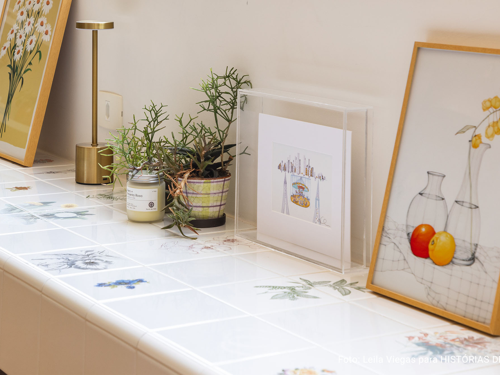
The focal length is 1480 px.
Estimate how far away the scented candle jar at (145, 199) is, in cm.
303.6
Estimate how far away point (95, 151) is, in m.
3.354
